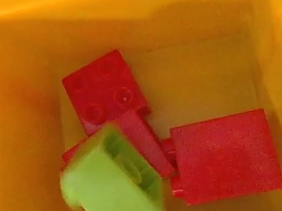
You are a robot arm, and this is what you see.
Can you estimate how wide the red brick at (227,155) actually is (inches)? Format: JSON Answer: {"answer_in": 1.5}
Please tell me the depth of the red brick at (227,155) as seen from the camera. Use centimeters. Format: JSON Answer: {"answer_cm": 16.5}
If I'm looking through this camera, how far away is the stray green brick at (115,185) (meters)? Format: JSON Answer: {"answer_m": 0.144}
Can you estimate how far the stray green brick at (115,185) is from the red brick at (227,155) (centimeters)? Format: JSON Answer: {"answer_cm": 5.0}
